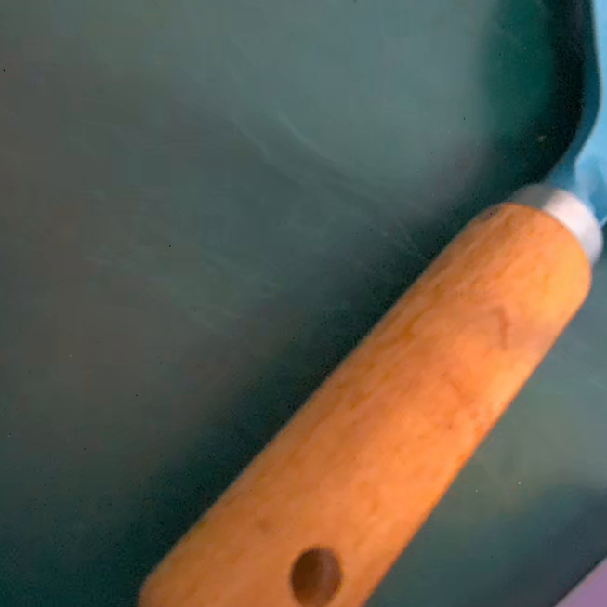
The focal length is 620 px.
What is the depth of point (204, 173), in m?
0.086
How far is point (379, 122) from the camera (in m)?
0.100
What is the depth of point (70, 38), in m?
0.076
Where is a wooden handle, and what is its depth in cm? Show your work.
Position in the image: (256, 595)
Edges: (306, 403), (436, 502)
Span in pixels = sqrt((436 - 306)**2 + (502 - 403)**2) = 163 px
Actual span ~ 2.1 cm
Distance from the camera = focal length * actual span / span in pixels = 620 * 2.1 / 163 = 8.0 cm
